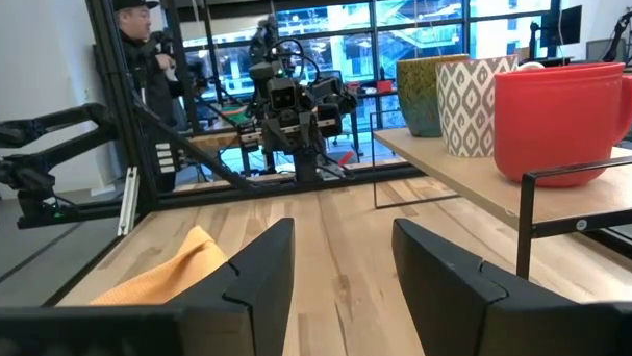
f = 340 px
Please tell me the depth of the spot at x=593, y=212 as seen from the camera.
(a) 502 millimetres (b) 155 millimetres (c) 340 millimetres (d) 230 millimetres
d
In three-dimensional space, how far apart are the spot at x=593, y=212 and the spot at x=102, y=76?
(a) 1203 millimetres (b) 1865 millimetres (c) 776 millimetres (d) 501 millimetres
c
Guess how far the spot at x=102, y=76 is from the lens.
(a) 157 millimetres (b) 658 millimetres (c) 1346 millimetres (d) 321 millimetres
b
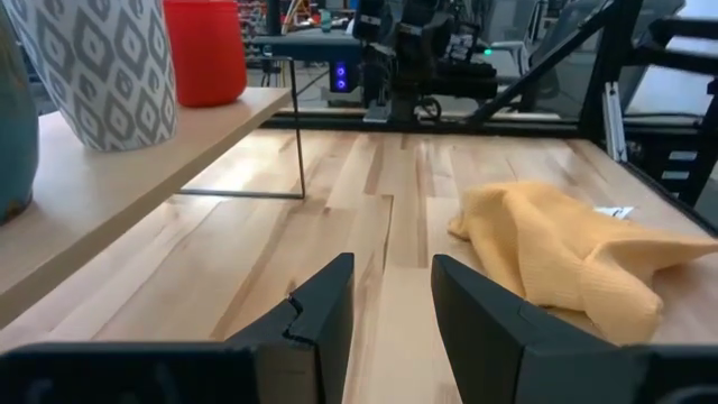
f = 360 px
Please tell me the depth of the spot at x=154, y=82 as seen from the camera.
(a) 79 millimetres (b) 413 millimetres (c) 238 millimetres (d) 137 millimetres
c
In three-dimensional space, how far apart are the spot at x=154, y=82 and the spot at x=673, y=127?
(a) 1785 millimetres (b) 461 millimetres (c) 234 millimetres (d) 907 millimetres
d
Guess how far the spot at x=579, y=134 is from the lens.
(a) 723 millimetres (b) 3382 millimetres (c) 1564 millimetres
a
